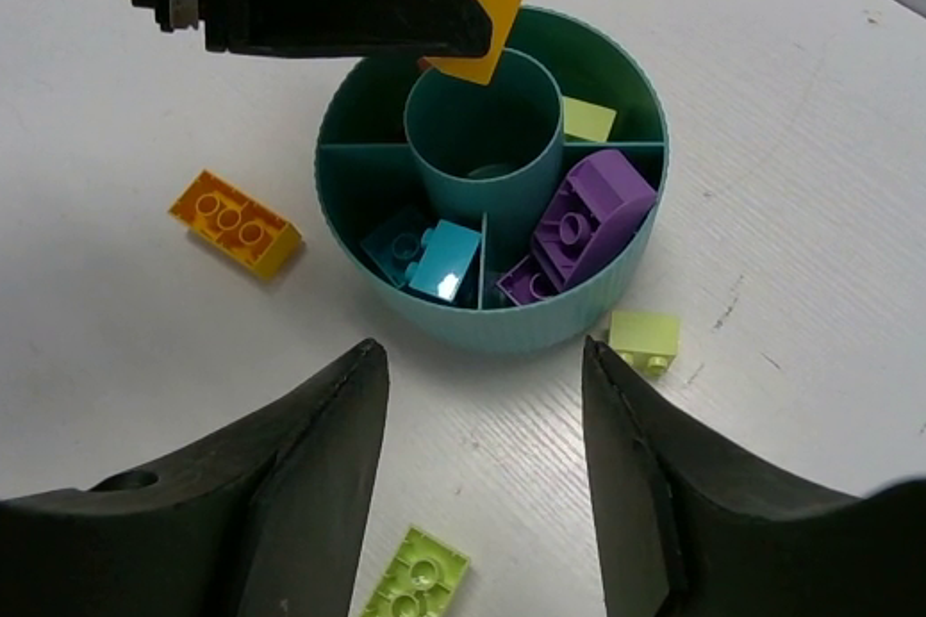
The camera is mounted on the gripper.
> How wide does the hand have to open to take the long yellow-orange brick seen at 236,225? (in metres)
0.034 m
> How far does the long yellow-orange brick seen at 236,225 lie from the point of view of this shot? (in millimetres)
372 mm
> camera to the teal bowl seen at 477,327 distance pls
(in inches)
11.3 in
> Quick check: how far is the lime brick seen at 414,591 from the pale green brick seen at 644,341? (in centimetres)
15.2 cm
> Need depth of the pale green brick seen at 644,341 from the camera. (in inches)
12.9 in
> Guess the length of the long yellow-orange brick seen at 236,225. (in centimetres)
7.0 cm
